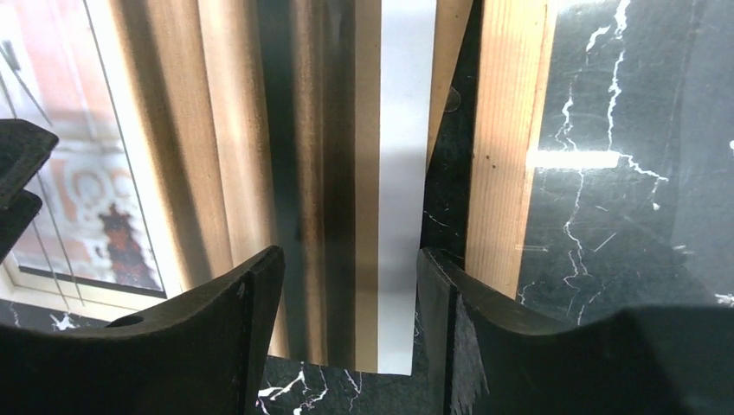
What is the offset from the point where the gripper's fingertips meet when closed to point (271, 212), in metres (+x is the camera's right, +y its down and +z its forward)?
(-0.033, -0.017, 0.009)

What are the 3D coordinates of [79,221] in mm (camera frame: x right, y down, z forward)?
(-150, 5, 193)

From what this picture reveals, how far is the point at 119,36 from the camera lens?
0.466ft

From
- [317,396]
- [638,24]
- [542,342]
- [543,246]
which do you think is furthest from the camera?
[317,396]

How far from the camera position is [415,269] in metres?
0.153

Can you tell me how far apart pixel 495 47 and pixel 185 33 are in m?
0.108

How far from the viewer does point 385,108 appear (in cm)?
12.8

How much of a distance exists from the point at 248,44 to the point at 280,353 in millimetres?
148

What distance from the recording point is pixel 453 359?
92 millimetres

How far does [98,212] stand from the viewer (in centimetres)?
18.6

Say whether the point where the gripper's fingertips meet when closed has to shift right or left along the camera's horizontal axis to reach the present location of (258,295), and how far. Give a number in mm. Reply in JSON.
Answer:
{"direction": "left", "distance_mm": 26}

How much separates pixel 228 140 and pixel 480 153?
9.7cm

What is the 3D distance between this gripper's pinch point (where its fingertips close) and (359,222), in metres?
0.014

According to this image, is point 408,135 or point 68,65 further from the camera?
point 68,65

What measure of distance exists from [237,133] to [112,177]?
0.246 ft

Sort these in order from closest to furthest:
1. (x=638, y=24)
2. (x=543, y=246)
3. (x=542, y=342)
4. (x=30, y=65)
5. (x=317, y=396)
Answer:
1. (x=542, y=342)
2. (x=638, y=24)
3. (x=543, y=246)
4. (x=30, y=65)
5. (x=317, y=396)

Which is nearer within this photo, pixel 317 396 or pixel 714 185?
pixel 714 185

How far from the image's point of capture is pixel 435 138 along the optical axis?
12.9cm

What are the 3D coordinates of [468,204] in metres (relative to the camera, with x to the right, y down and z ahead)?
(0.036, -0.003, 0.135)

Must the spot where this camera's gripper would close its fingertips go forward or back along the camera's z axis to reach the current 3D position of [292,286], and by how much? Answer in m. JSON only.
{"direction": "forward", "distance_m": 0.024}

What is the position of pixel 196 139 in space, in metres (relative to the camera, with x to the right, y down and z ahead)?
(-0.070, -0.029, 0.153)

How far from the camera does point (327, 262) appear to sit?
0.162 m

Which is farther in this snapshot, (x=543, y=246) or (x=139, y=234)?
(x=139, y=234)

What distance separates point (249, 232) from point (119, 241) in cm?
8.0

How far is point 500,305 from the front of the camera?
0.085 m

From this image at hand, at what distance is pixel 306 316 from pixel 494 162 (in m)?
0.112

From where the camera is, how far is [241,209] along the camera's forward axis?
0.162 meters
